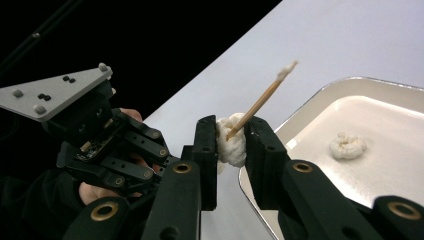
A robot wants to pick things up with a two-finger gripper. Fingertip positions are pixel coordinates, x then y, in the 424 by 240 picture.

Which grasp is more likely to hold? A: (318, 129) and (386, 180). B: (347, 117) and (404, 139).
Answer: A

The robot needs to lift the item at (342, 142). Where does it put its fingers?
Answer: [[319, 159], [383, 140]]

